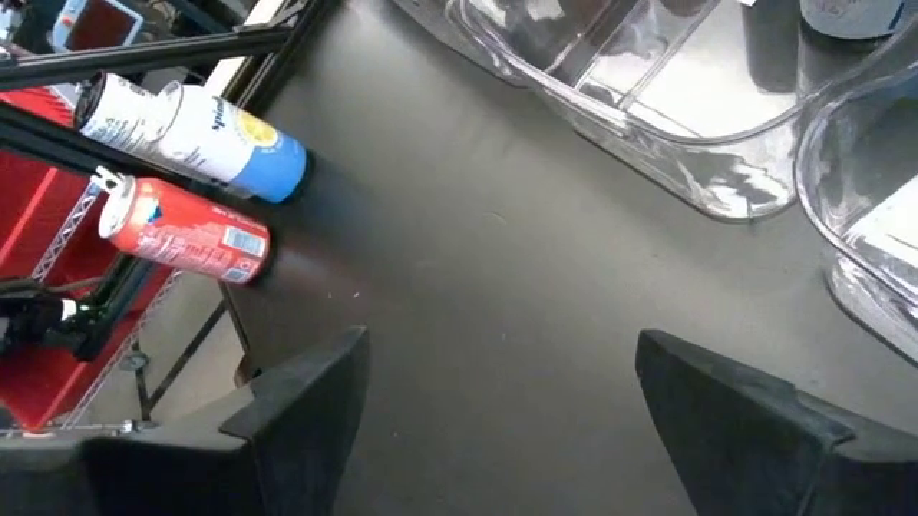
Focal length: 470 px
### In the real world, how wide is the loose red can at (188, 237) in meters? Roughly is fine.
0.06

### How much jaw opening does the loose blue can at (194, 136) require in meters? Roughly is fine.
0.06

